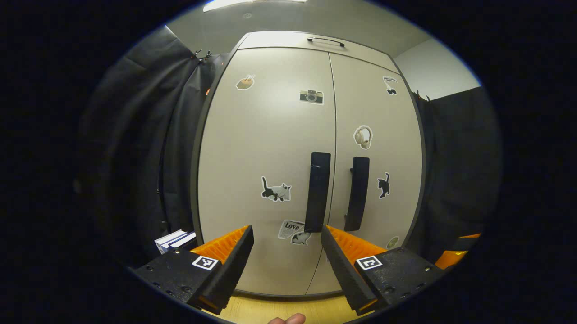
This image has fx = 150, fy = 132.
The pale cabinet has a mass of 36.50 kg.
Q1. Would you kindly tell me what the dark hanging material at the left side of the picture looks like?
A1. A black curtain or cloth.

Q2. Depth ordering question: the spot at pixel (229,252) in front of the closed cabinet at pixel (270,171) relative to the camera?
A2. Yes.

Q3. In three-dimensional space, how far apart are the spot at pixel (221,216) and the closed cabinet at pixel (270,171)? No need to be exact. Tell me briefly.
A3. It's about 4 inches.

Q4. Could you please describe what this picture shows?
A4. A fisheye view shows a pale two-door cabinet with black handles and various stickers, with the orange and black jaws of a gripper in the foreground and dark curtains at the sides.

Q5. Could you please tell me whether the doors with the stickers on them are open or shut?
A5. They are shut.

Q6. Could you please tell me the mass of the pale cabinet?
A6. The pale cabinet has a mass of 36.50 kg.

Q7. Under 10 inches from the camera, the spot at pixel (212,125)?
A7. Yes.

